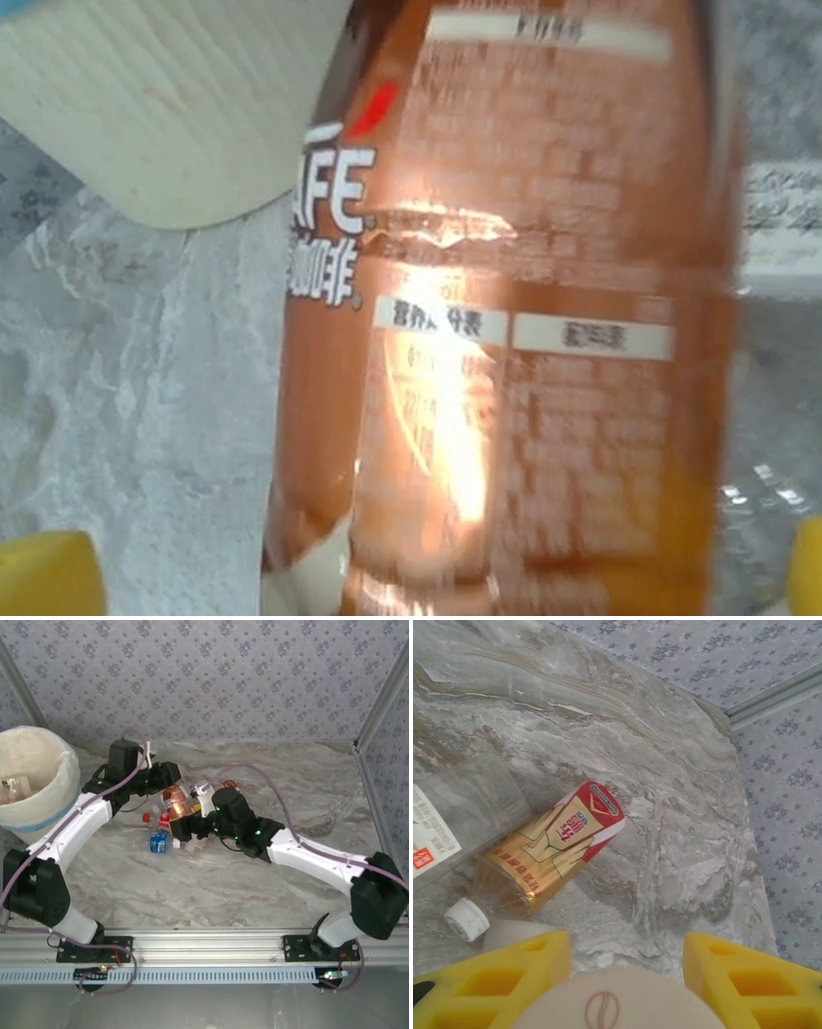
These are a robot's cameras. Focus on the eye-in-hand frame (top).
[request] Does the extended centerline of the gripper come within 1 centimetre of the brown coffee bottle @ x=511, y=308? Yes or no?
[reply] No.
